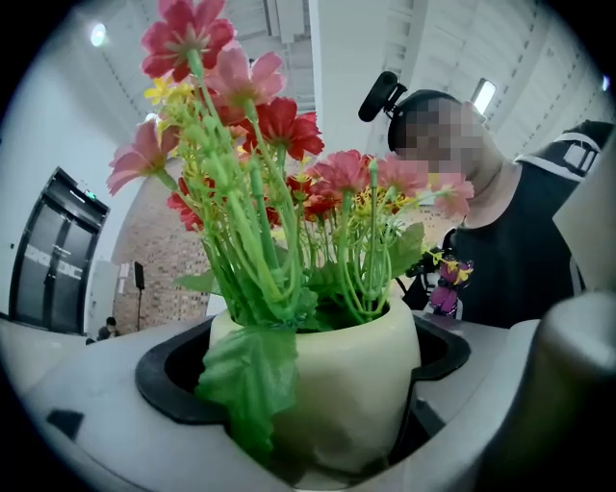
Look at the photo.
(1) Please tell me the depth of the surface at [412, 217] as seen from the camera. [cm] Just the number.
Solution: 177.8
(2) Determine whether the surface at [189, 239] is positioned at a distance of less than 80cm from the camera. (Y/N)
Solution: N
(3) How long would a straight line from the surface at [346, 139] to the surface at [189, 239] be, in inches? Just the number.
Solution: 95.2
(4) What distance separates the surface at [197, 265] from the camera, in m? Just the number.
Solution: 1.651
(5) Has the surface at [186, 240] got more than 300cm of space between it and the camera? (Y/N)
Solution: N
